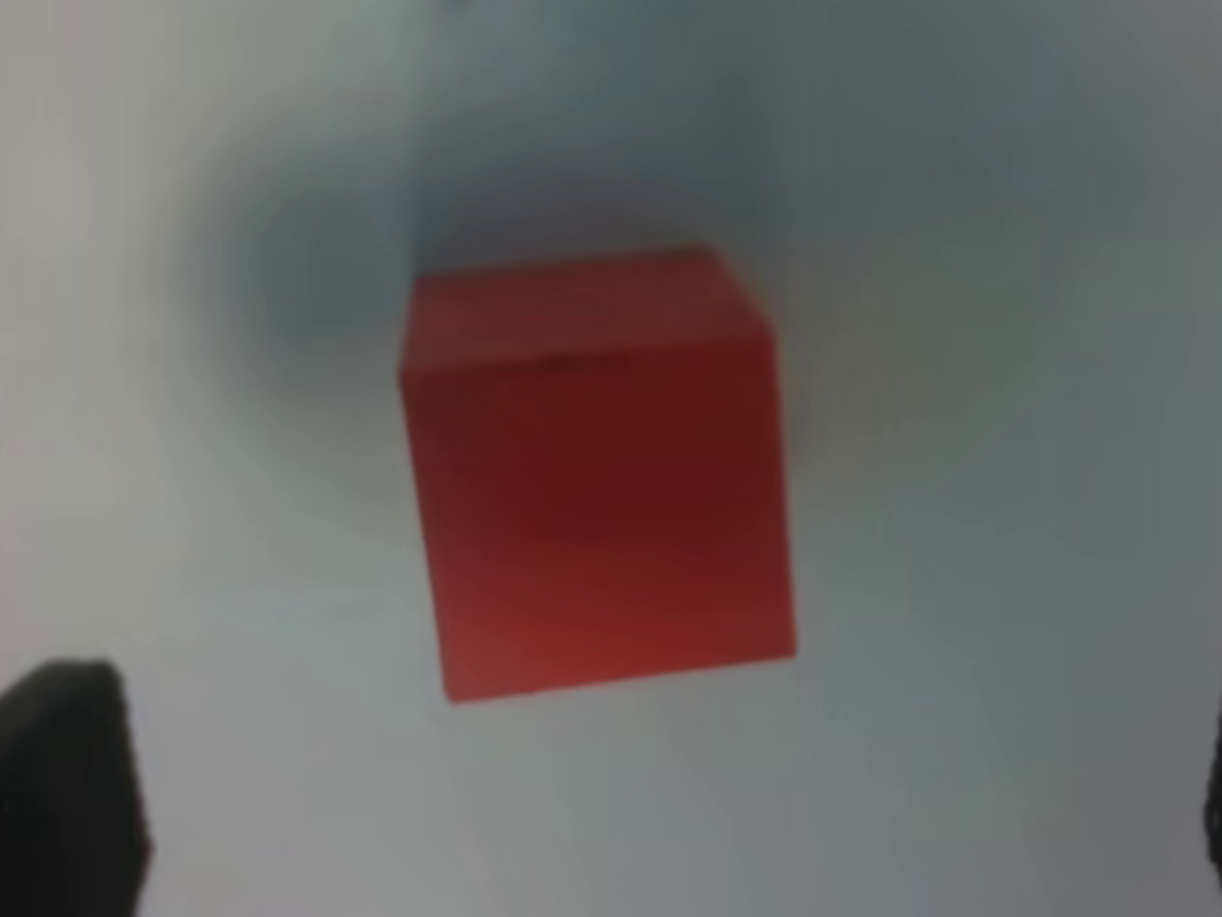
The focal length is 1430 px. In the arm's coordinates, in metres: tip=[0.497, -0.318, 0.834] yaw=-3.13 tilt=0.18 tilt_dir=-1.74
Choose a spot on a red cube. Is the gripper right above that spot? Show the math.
Red cube: pixel (598, 471)
Going straight down, the gripper lands at: (613, 554)
Gap right in the picture ≈ -0.002 m
Gap up in the picture ≈ 0.010 m
Picture right, in the arm's axes = (cos(yaw), sin(yaw)) = (cos(-3.13), sin(-3.13)) = (-1.000, -0.012)
Picture up, in the arm's axes = (-sin(yaw), cos(yaw)) = (0.012, -1.000)
Move = gap right · picture right + gap up · picture up = -0.002 · (-1.000, -0.012) + 0.010 · (0.012, -1.000) = (0.002, -0.010) m
Target = tip + move = (0.497, -0.318) + (0.002, -0.010) = (0.499, -0.328) m
Distance to move = √(0.002² + (-0.010)²) = 0.010 m
Lined up (within 0.02 m)? 0.010 < 0.02, so yes
